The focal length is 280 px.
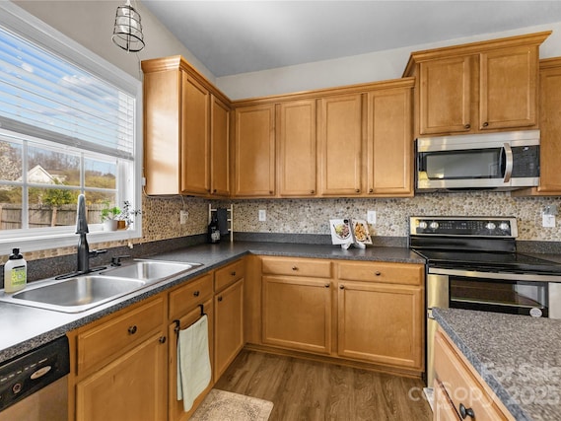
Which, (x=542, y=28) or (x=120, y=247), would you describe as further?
(x=542, y=28)

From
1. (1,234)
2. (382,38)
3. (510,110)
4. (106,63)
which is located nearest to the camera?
(1,234)

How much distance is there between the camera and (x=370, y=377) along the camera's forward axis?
2136mm

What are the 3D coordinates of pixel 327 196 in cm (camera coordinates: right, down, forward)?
(43, -13, 259)

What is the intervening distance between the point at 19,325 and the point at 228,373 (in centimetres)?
161

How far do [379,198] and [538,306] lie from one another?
134cm

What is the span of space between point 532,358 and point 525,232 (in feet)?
7.62

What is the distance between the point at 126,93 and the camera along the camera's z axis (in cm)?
194

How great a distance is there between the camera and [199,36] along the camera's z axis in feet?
8.04

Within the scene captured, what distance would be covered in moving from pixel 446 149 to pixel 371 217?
0.86 meters

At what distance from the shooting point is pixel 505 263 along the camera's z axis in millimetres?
1930

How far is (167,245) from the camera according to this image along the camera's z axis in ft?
7.56

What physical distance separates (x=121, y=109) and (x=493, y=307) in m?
2.88

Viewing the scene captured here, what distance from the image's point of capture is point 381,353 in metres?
2.16

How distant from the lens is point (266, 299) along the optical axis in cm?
238

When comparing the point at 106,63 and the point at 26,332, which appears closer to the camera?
the point at 26,332

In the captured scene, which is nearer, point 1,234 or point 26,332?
point 26,332

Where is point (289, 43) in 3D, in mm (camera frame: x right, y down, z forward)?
(76, -1554, 2597)

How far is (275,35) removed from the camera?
2.47 m

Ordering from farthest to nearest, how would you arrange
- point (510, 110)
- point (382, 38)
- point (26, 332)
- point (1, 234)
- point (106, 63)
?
point (382, 38)
point (510, 110)
point (106, 63)
point (1, 234)
point (26, 332)

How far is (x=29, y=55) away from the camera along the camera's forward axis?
4.46 feet

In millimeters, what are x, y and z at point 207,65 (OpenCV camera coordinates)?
(-803, -1580, 2991)

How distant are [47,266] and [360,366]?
7.33 feet
